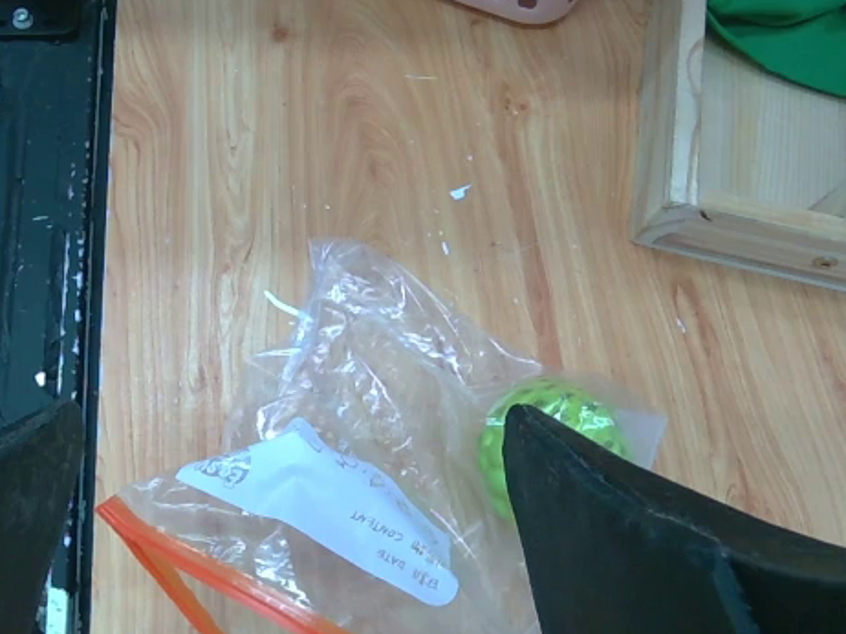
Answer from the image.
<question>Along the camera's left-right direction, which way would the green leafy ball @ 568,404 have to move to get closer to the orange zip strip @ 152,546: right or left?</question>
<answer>left</answer>
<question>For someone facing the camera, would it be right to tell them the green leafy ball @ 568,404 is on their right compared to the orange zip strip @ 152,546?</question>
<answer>no</answer>
